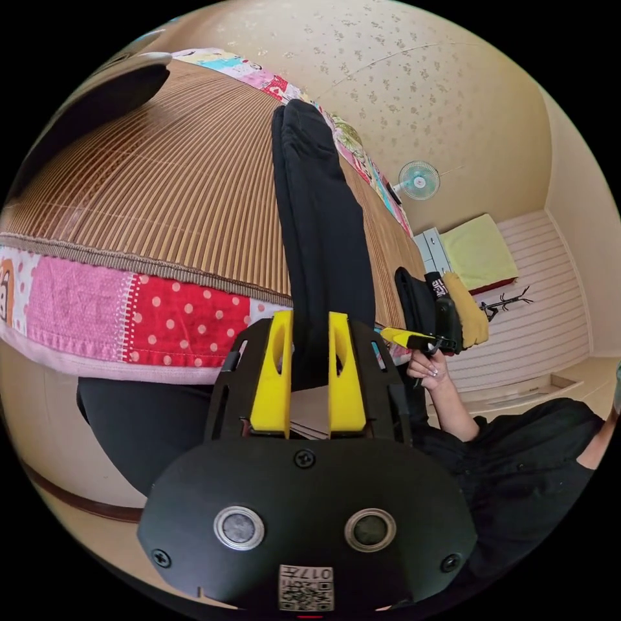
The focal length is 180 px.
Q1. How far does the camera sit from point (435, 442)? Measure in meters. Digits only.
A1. 0.320

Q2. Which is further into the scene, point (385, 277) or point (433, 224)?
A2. point (433, 224)

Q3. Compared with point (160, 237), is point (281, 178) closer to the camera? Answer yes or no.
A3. no

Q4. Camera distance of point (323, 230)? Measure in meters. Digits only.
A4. 0.317

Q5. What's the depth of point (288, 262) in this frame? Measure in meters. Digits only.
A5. 0.276

